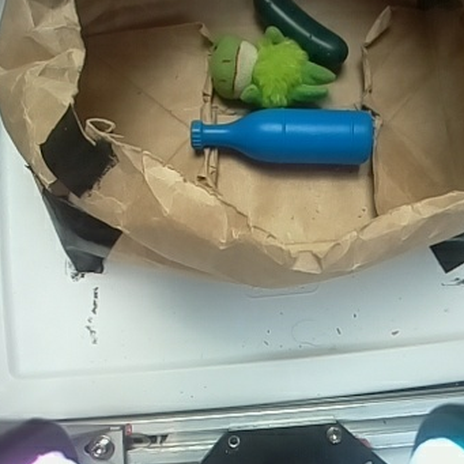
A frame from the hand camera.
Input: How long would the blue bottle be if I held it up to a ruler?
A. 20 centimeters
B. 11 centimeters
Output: B. 11 centimeters
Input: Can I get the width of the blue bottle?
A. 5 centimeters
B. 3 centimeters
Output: B. 3 centimeters
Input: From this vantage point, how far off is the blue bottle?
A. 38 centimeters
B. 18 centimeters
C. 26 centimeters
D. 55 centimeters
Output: C. 26 centimeters
